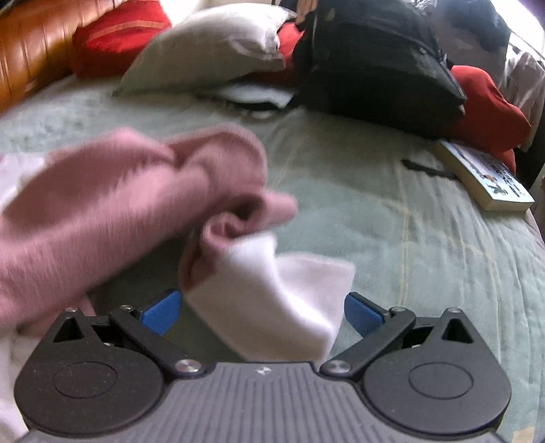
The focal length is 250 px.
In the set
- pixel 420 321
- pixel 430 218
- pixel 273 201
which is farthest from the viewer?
pixel 430 218

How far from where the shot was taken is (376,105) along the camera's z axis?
385mm

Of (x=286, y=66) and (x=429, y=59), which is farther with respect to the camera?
(x=286, y=66)

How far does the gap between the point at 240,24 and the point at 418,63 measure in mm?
442

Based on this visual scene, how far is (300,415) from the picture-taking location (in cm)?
4.3

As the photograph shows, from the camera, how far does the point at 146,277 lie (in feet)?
0.618

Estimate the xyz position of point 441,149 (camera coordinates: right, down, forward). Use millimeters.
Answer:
(361, -171, 402)

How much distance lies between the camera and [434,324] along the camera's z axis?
0.077 meters

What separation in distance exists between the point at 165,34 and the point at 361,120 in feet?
1.872

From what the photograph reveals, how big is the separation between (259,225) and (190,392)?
133 millimetres

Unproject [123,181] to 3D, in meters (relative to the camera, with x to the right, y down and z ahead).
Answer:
(-0.116, -0.043, 0.183)

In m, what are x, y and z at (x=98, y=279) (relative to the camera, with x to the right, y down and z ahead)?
(-0.110, 0.031, 0.141)

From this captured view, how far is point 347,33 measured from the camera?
31.7cm

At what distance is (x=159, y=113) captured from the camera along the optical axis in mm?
414

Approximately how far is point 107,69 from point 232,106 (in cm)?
65.0

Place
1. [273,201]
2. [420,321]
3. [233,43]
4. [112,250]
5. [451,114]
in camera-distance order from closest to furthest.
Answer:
1. [420,321]
2. [112,250]
3. [273,201]
4. [451,114]
5. [233,43]

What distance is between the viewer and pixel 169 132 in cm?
36.0

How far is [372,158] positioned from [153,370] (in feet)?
1.236

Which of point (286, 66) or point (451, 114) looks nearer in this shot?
point (451, 114)

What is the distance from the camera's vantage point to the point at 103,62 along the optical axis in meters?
0.618

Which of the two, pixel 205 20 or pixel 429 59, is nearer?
pixel 429 59

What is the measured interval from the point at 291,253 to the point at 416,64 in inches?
15.18

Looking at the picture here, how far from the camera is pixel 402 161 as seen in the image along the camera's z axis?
13.80 inches
